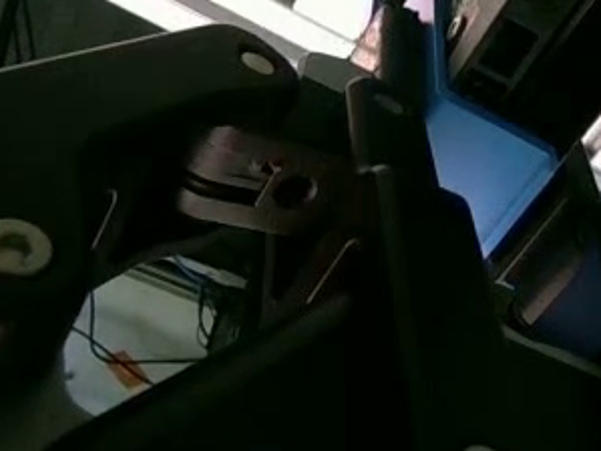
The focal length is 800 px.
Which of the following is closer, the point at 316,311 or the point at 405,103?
the point at 316,311

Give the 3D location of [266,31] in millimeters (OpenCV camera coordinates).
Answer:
(-15, -87, 354)

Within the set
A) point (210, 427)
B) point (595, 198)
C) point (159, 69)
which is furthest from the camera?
point (595, 198)

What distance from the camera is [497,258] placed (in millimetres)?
138

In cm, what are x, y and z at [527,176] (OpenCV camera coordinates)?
(3.8, -0.8, 12.8)

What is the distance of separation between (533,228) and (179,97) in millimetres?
67

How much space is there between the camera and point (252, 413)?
0.070 metres

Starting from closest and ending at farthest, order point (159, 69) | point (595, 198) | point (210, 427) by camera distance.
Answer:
1. point (210, 427)
2. point (159, 69)
3. point (595, 198)

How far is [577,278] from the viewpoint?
115mm

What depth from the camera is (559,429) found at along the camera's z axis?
80 millimetres

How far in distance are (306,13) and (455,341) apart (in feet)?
0.952

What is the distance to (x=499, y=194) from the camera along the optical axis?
0.132 meters

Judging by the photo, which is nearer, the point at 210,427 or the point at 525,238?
the point at 210,427

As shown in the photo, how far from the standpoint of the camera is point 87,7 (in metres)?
1.246

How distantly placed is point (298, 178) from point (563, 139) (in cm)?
4.8

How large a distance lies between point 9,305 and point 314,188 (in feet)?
0.164

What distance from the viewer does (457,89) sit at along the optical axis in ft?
0.418

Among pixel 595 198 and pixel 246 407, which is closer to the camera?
pixel 246 407

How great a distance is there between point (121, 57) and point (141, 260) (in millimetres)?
26

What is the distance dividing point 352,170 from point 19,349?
0.046 m

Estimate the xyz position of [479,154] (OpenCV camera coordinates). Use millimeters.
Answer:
(29, -12, 127)

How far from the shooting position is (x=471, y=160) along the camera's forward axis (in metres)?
0.128

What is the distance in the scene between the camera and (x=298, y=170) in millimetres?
108
